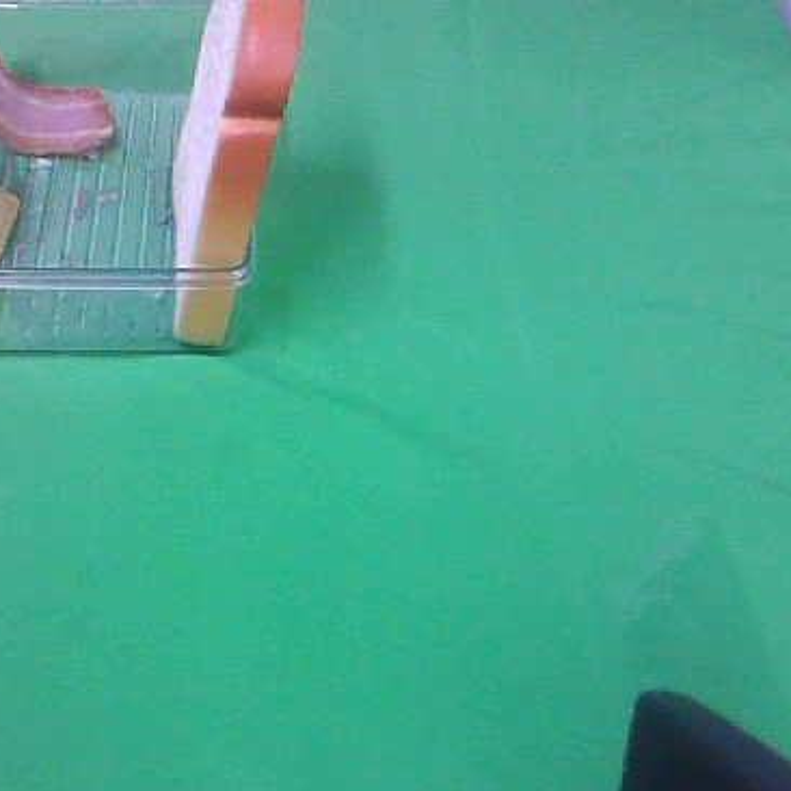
<question>On which side of the gripper does the bacon strip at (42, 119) appear in the picture, right or left?</question>
<answer>left</answer>
<question>The bacon strip is fixed in place; which horizontal direction should the white bread slice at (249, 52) be shifted to reach it?</question>
<answer>left</answer>
<question>To get to the white bread slice, which way along the depth axis does the bacon strip move, closer to the camera or farther from it?</question>
<answer>closer</answer>
